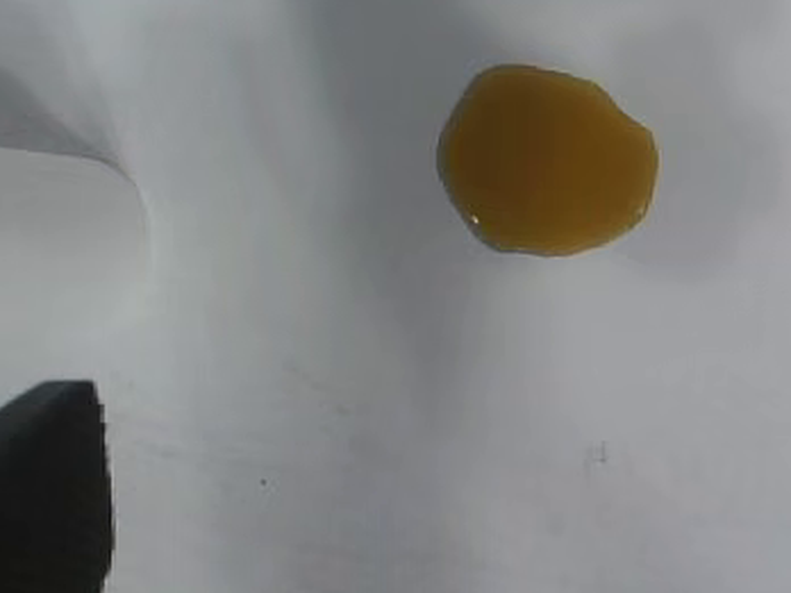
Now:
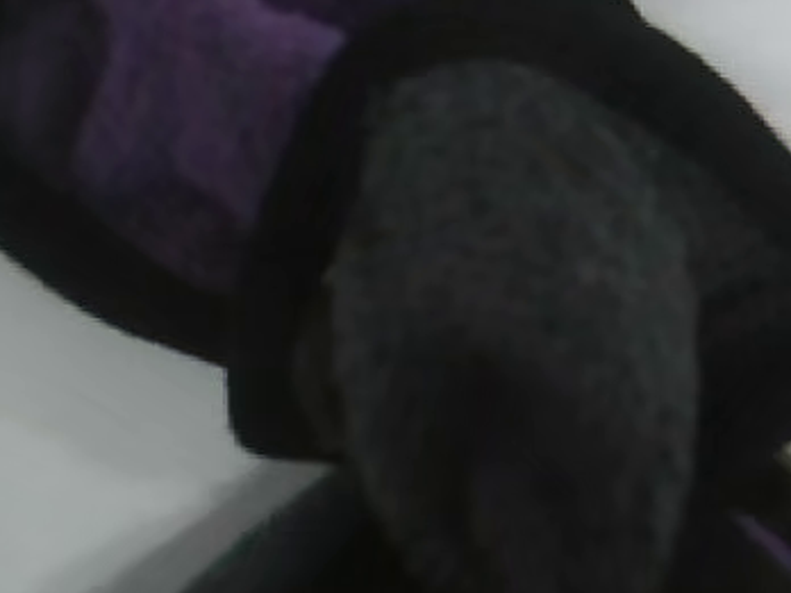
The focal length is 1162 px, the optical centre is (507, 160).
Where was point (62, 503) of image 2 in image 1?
out of view
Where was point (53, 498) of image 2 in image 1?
out of view
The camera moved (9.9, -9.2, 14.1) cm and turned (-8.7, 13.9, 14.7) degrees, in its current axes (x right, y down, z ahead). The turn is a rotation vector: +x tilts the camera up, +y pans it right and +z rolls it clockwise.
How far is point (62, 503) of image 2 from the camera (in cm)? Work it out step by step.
In image 1: out of view, so can't triangulate
Depth by eye ≈ 15.3 cm
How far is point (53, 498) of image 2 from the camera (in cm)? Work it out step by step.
In image 1: out of view, so can't triangulate
Depth by eye ≈ 15.3 cm
